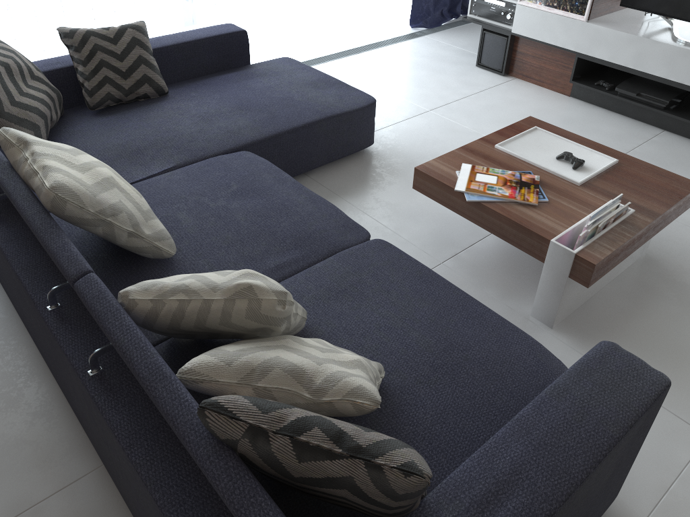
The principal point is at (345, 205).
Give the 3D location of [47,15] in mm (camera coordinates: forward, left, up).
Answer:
(3263, 1631, 1040)

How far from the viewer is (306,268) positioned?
1927 millimetres

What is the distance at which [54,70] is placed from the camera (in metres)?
2.77

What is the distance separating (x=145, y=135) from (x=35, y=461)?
1.37 m

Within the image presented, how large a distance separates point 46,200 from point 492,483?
4.19ft

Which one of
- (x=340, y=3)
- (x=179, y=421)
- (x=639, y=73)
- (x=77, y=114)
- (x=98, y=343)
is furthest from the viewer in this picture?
(x=340, y=3)

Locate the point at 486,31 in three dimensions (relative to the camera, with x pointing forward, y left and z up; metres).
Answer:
(4.19, -1.00, 1.22)

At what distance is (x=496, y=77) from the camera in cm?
420

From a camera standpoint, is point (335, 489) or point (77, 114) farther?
point (77, 114)

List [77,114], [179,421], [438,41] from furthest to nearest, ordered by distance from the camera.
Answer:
[438,41] > [77,114] > [179,421]

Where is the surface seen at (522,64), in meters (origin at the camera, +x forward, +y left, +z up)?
(4.12, -1.23, 0.98)

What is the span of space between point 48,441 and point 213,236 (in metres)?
0.76

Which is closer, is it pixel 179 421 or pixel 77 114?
pixel 179 421

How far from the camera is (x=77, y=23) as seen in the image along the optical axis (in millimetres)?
3396

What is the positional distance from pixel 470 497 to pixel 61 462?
3.90 ft

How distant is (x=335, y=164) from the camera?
3.10 m

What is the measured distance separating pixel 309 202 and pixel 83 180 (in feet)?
2.71

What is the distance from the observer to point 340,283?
1844mm

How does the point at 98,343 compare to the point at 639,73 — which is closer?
the point at 98,343

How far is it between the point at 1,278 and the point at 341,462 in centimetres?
167

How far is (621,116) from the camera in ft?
12.1

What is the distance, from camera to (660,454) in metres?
1.72

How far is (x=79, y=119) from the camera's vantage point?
275cm
